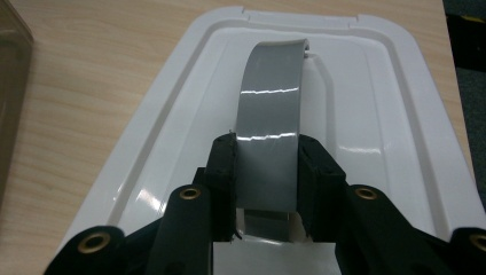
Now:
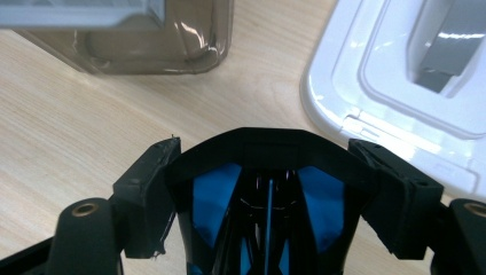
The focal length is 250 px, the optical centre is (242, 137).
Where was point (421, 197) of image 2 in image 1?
on the gripper
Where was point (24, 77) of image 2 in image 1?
out of view
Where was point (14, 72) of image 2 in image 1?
out of view
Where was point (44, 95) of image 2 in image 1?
out of view
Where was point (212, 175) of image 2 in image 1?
moved
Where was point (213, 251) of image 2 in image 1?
moved
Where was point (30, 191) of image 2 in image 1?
out of view
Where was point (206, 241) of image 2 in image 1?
moved
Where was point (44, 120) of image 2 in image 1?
out of view
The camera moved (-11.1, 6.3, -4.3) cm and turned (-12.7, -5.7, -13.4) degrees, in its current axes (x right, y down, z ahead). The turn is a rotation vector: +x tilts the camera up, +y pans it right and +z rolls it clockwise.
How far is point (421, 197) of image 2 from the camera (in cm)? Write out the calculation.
Match in image 1: it moves with the camera, so can't triangulate
Depth ≈ 6.4 cm
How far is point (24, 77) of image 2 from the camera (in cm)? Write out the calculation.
Match in image 1: out of view, so can't triangulate
Depth ≈ 19.3 cm
